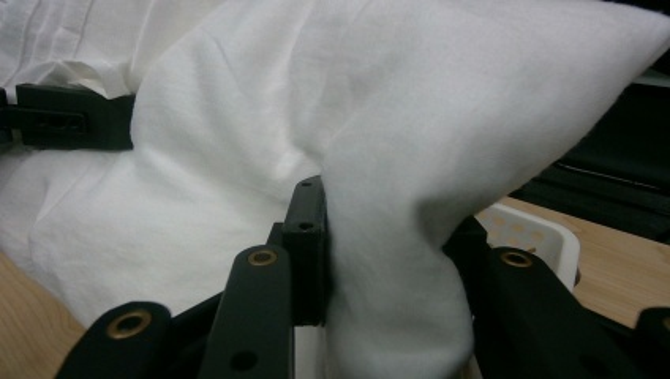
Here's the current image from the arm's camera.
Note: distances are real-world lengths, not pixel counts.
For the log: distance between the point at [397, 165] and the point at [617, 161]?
About 35.3 inches.
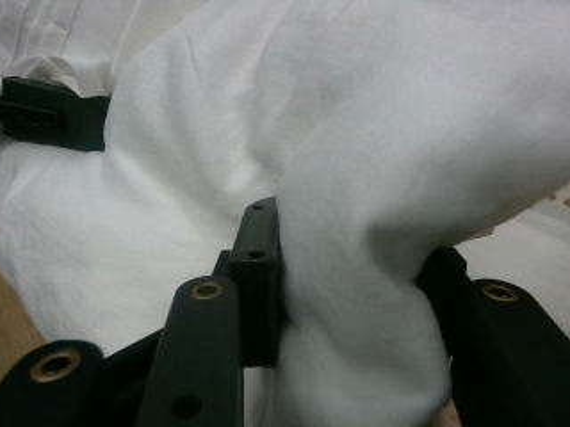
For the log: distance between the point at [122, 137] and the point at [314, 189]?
About 4.1 inches.
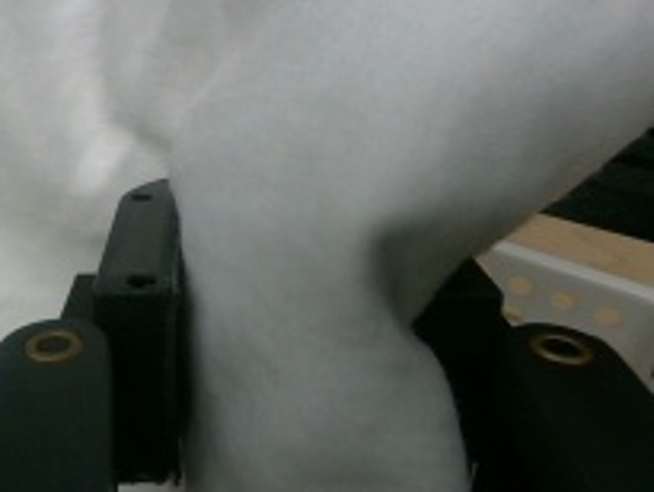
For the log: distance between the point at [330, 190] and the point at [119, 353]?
About 1.1 inches.
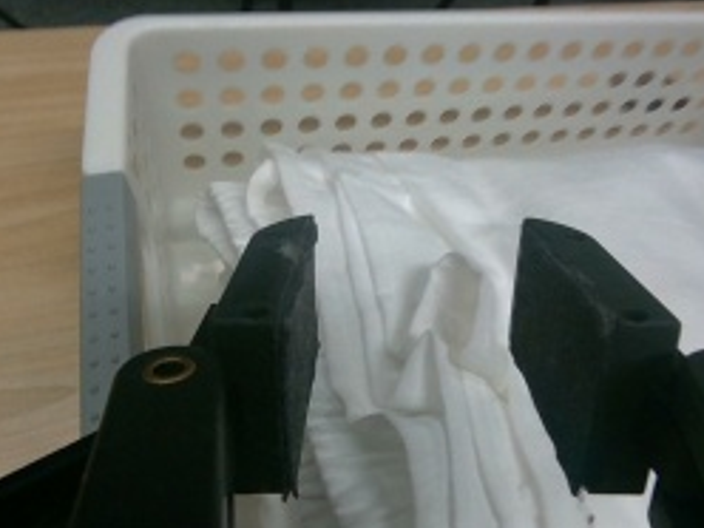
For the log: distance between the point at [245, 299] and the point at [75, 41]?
About 11.3 inches.
